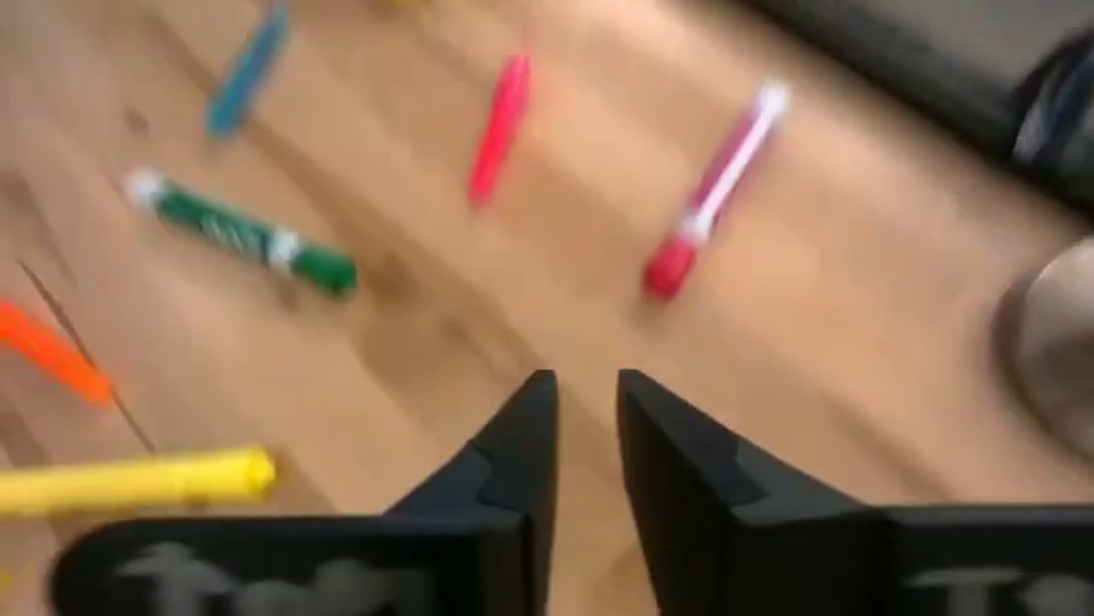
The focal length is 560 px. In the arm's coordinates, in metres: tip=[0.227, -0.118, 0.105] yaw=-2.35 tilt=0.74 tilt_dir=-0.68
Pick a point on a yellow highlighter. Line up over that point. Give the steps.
Yellow highlighter: pixel (223, 476)
Spot straight below the gripper: (598, 461)
Gap right in the picture ≈ -0.141 m
Gap up in the picture ≈ -0.007 m
Picture right, in the arm's axes = (cos(yaw), sin(yaw)) = (cos(-2.35), sin(-2.35)) = (-0.703, -0.711)
Picture up, in the arm's axes = (-sin(yaw), cos(yaw)) = (0.711, -0.703)
Move = gap right × picture right + gap up × picture up = -0.141 × (-0.703, -0.711) + (-0.007) × (0.711, -0.703) = (0.094, 0.105) m
New position = tip + move = (0.227, -0.118) + (0.094, 0.105) = (0.321, -0.013) m
Length of the move = √(0.094² + 0.105²) = 0.141 m
Lined up already (within 0.02 m)? 0.141 ≥ 0.02, so no
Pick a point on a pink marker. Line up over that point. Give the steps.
Pink marker: pixel (670, 264)
Spot straight below the gripper: (598, 461)
Gap right in the picture ≈ 0.032 m
Gap up in the picture ≈ 0.078 m
Picture right, in the arm's axes = (cos(yaw), sin(yaw)) = (cos(-2.35), sin(-2.35)) = (-0.703, -0.711)
Picture up, in the arm's axes = (-sin(yaw), cos(yaw)) = (0.711, -0.703)
Move = gap right × picture right + gap up × picture up = 0.032 × (-0.703, -0.711) + 0.078 × (0.711, -0.703) = (0.033, -0.078) m
New position = tip + move = (0.227, -0.118) + (0.033, -0.078) = (0.260, -0.196) m
Length of the move = √(0.033² + (-0.078)²) = 0.085 m
Lined up already (within 0.02 m)? 0.085 ≥ 0.02, so no
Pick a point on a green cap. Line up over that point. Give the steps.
Green cap: pixel (325, 266)
Spot straight below the gripper: (598, 461)
Gap right in the picture ≈ -0.113 m
Gap up in the picture ≈ 0.079 m
Picture right, in the arm's axes = (cos(yaw), sin(yaw)) = (cos(-2.35), sin(-2.35)) = (-0.703, -0.711)
Picture up, in the arm's axes = (-sin(yaw), cos(yaw)) = (0.711, -0.703)
Move = gap right × picture right + gap up × picture up = -0.113 × (-0.703, -0.711) + 0.079 × (0.711, -0.703) = (0.136, 0.025) m
New position = tip + move = (0.227, -0.118) + (0.136, 0.025) = (0.363, -0.093) m
Length of the move = √(0.136² + 0.025²) = 0.138 m
Lined up already (within 0.02 m)? 0.138 ≥ 0.02, so no
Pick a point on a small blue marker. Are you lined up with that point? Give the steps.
Small blue marker: pixel (229, 108)
Spot straight below the gripper: (598, 461)
Gap right in the picture ≈ -0.185 m
Gap up in the picture ≈ 0.177 m
Picture right, in the arm's axes = (cos(yaw), sin(yaw)) = (cos(-2.35), sin(-2.35)) = (-0.703, -0.711)
Picture up, in the arm's axes = (-sin(yaw), cos(yaw)) = (0.711, -0.703)
Move = gap right × picture right + gap up × picture up = -0.185 × (-0.703, -0.711) + 0.177 × (0.711, -0.703) = (0.256, 0.007) m
New position = tip + move = (0.227, -0.118) + (0.256, 0.007) = (0.483, -0.111) m
Length of the move = √(0.256² + 0.007²) = 0.256 m
Lined up (within 0.02 m)? 0.256 ≥ 0.02, so no
